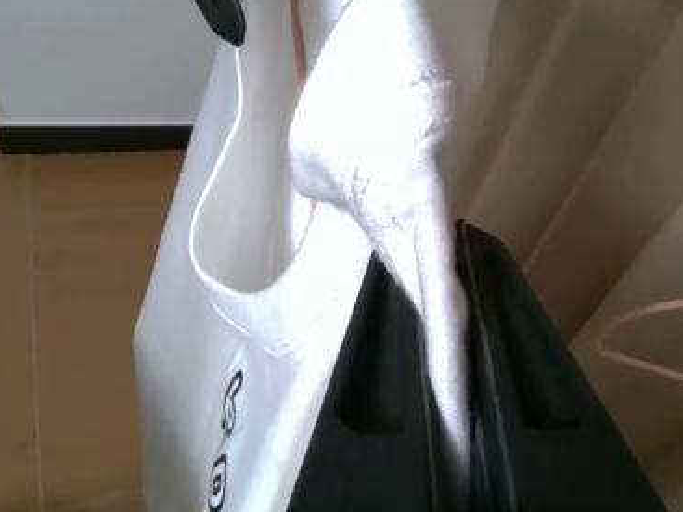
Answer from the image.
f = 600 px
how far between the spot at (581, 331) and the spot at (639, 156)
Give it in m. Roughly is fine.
around 0.27 m
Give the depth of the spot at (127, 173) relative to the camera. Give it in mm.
around 1796 mm
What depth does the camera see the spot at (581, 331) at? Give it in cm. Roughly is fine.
around 84 cm
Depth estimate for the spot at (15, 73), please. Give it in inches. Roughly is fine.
around 68 in
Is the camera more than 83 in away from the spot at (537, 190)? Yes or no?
no
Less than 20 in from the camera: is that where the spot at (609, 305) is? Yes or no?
no
